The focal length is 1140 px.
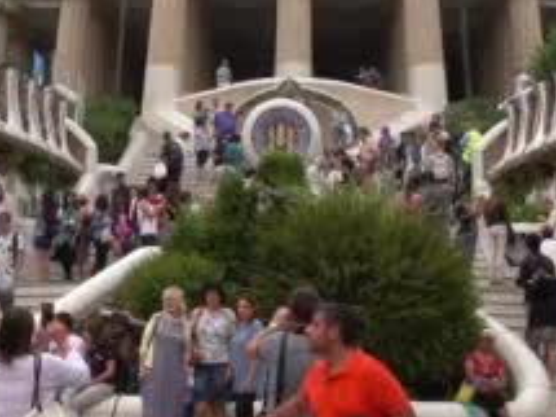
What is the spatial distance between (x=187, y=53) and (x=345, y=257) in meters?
31.7

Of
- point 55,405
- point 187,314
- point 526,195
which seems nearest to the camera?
point 55,405

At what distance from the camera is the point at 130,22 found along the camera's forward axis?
4907cm

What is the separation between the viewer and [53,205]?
17.9m

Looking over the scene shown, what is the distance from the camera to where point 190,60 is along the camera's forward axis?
1721 inches

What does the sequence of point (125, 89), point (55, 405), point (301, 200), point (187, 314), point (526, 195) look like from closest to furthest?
point (55, 405)
point (187, 314)
point (301, 200)
point (526, 195)
point (125, 89)

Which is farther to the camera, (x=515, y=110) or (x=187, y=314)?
(x=515, y=110)

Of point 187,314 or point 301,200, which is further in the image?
point 301,200

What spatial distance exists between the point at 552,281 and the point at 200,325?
16.2 feet

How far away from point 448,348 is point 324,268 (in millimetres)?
1549

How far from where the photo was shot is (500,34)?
45889 millimetres

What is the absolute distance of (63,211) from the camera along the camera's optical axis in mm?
18106

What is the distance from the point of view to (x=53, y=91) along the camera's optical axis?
22.1m

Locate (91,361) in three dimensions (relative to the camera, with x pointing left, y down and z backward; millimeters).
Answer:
(1826, 1488, -11158)

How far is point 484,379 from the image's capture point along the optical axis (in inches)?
425

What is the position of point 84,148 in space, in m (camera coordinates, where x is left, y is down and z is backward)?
(4.13, -1.27, -24.02)

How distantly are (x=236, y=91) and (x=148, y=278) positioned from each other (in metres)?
21.9

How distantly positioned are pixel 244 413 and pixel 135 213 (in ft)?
26.1

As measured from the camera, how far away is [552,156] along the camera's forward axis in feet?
63.4

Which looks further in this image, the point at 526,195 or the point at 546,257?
the point at 526,195

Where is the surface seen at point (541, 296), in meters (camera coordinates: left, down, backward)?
(-2.96, 0.98, -13.11)

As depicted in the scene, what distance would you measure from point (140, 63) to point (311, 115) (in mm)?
25519

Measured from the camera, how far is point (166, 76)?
39233 mm
